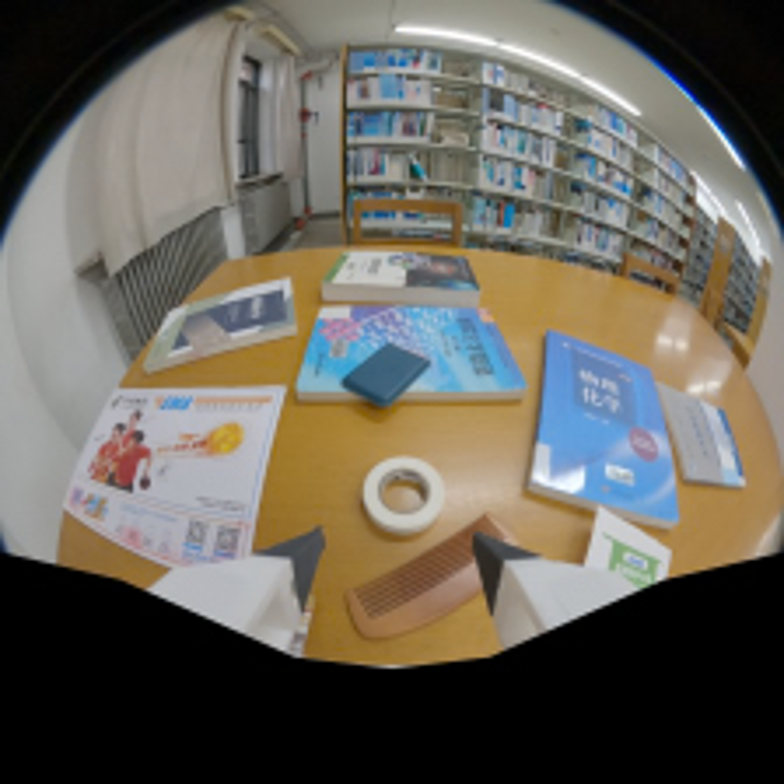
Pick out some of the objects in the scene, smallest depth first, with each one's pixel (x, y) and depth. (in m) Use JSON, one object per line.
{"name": "brown wooden comb", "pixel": [442, 579], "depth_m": 0.191}
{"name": "white flyer", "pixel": [173, 477], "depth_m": 0.242}
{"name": "white tape roll", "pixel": [407, 467], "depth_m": 0.252}
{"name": "blue book", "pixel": [603, 432], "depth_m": 0.279}
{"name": "dark blue small box", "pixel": [386, 372], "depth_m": 0.327}
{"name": "blue book", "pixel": [467, 351], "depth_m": 0.365}
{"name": "white book", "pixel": [372, 278], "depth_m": 0.468}
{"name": "wooden chair", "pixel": [453, 208], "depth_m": 0.892}
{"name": "radiator", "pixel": [162, 274], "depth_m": 1.109}

